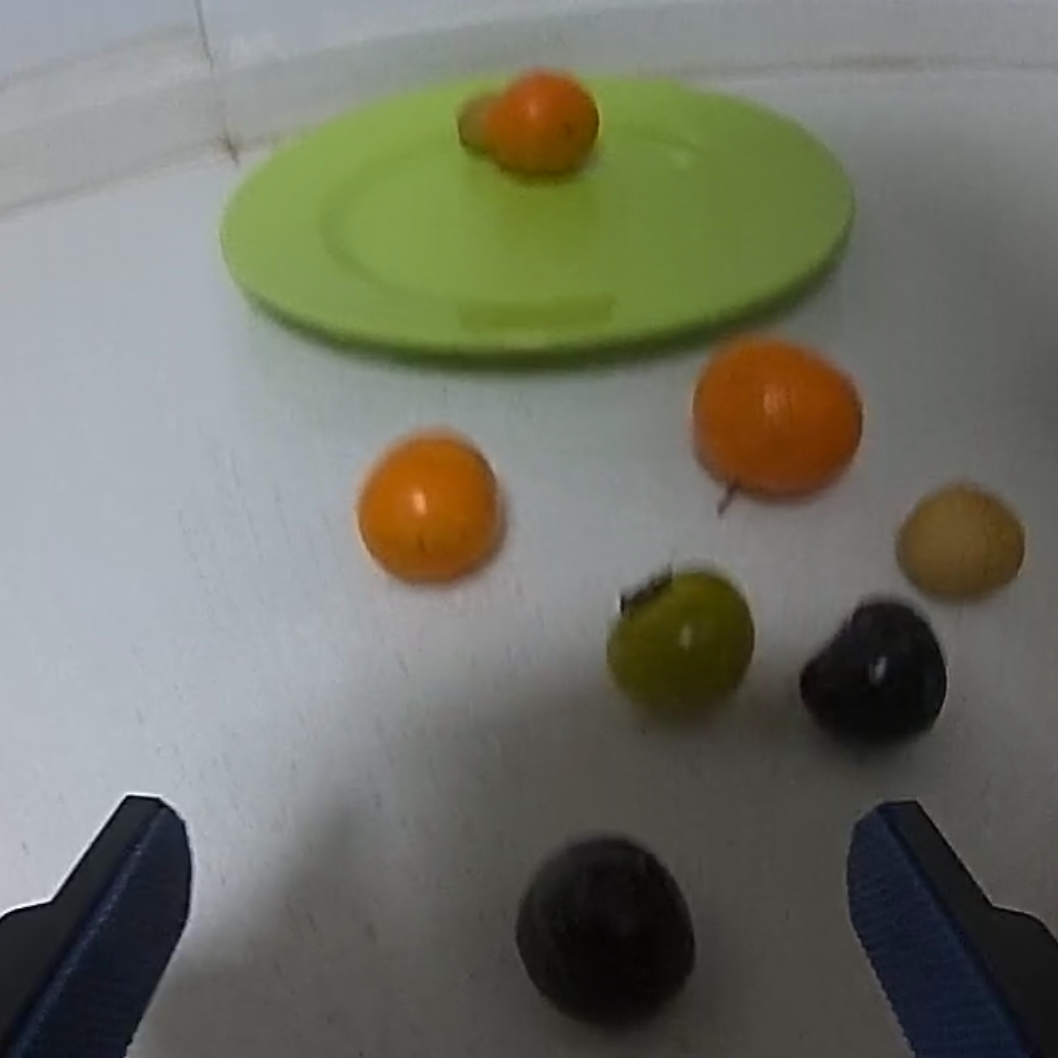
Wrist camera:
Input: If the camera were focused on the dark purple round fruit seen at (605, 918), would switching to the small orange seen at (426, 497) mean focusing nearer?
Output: no
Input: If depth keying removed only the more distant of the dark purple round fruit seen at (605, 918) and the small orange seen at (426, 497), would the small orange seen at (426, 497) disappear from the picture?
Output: yes
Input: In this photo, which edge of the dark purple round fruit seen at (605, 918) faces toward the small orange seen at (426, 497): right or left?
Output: left
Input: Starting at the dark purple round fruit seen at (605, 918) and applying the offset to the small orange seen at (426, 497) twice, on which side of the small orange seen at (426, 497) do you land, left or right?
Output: left
